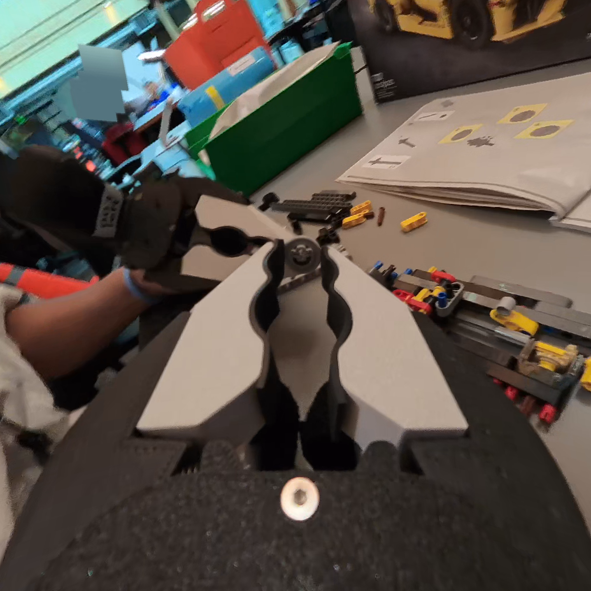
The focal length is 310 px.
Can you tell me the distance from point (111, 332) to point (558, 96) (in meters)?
0.542

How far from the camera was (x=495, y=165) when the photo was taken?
0.255m

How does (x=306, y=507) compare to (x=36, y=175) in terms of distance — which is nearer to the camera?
(x=306, y=507)

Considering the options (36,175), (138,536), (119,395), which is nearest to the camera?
(138,536)

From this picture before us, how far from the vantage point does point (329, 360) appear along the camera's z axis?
22.9cm

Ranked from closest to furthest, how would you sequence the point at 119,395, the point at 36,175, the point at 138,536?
the point at 138,536 < the point at 119,395 < the point at 36,175

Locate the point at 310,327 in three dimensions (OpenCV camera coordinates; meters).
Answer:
(0.013, 0.026, 0.260)

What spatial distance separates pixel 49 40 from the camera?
4.704m

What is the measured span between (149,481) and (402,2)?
0.563 meters

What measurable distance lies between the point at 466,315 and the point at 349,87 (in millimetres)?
459

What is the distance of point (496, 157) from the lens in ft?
0.866

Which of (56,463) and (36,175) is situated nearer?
(56,463)

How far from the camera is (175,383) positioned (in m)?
0.075

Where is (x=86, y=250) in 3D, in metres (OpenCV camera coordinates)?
(-0.744, -0.164, 1.146)

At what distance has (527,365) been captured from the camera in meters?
0.158

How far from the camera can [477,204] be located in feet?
0.825

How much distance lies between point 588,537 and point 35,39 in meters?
7.137

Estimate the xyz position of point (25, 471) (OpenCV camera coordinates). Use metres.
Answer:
(-0.194, 0.126, 0.239)

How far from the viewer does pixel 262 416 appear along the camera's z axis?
0.074 metres

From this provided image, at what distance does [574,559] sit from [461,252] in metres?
0.221

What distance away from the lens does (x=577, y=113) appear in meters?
0.260

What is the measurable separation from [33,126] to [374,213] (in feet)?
21.879

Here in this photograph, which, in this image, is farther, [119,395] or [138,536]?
[119,395]
